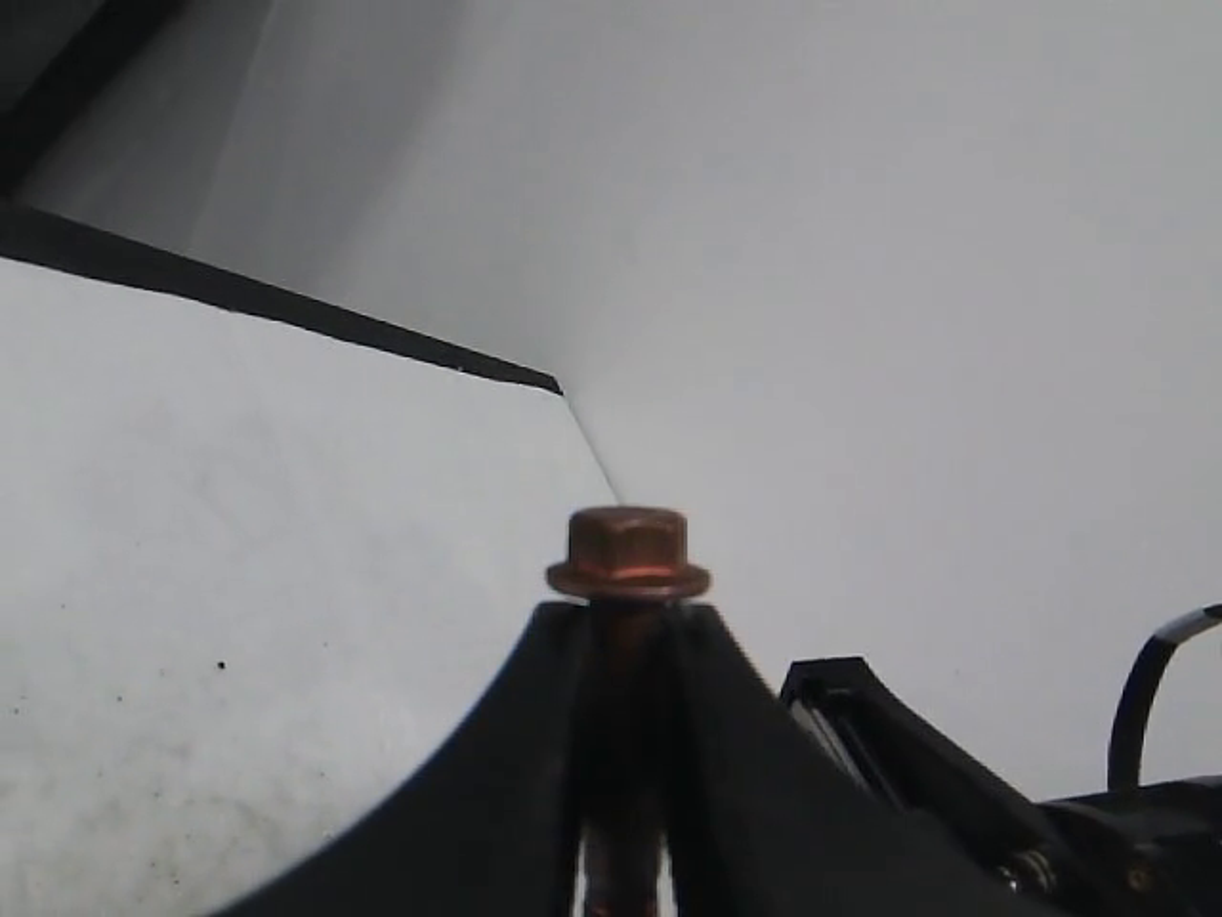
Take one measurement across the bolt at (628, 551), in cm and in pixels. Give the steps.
Actual size: about 1.0 cm
Endpoints: (628, 507), (628, 598)
Size in pixels = 598 - 507 = 91 px
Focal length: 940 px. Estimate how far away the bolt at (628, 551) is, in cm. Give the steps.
Depth = focal length * actual size / size in pixels = 940 * 1.0 / 91 = 10.3 cm
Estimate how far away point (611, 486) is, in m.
0.876
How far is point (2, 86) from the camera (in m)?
1.468
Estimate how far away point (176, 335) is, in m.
0.520
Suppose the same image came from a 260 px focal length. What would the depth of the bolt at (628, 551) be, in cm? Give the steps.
Depth = focal length * actual size / size in pixels = 260 * 1.0 / 91 = 2.9 cm
